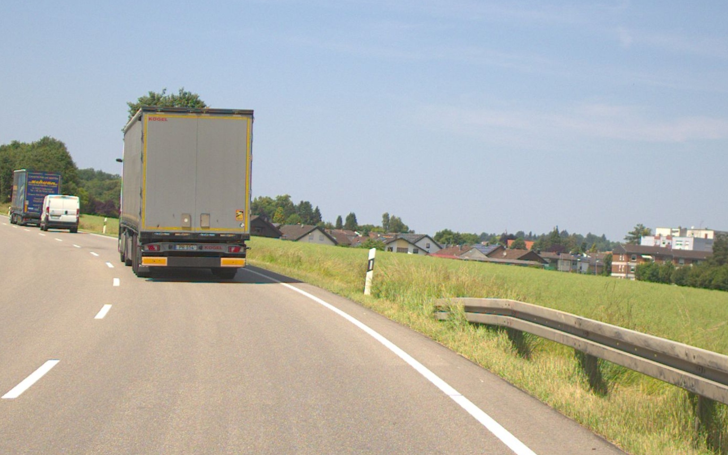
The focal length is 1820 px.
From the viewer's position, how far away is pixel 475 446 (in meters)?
12.4

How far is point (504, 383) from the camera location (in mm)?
17303

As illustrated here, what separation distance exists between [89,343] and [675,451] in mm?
11119

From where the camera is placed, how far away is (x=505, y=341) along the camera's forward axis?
21005 millimetres

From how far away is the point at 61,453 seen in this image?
11.8 meters

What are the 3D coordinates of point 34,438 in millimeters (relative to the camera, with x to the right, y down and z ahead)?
(-2283, 1451, 12531)

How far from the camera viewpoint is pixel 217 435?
42.0 ft

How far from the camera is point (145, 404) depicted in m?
14.9

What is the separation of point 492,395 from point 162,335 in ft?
26.4

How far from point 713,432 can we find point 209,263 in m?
28.9

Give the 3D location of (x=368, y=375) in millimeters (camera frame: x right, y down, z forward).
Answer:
(49, 1463, 18104)

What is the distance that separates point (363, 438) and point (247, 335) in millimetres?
10899

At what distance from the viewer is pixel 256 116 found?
133 ft

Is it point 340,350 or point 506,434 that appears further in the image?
point 340,350

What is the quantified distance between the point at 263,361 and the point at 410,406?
469 cm

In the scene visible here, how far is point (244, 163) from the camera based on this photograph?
4069 cm

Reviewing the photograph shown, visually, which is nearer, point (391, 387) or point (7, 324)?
point (391, 387)

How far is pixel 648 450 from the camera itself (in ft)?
39.8

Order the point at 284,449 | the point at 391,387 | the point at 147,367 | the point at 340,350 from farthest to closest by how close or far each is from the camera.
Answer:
the point at 340,350
the point at 147,367
the point at 391,387
the point at 284,449

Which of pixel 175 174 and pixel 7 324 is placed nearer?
pixel 7 324

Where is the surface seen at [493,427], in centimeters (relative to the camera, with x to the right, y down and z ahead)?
(97, 149, 1357)

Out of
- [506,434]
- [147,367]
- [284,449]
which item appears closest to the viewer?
[284,449]

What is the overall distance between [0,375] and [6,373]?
0.93 ft
